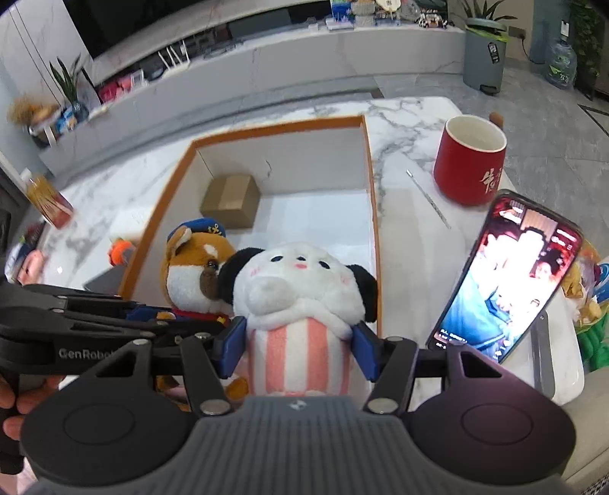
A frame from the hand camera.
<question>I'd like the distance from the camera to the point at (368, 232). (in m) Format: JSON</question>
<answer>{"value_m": 0.326}</answer>
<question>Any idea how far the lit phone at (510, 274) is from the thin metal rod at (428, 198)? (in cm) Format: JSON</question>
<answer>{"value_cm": 20.4}</answer>
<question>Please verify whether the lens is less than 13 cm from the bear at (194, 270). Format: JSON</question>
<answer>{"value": false}</answer>
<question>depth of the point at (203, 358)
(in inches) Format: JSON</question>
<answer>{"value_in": 3.0}</answer>
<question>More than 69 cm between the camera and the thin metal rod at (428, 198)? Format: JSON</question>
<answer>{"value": false}</answer>
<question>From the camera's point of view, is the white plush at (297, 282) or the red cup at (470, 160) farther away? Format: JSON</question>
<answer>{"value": "red cup"}</answer>
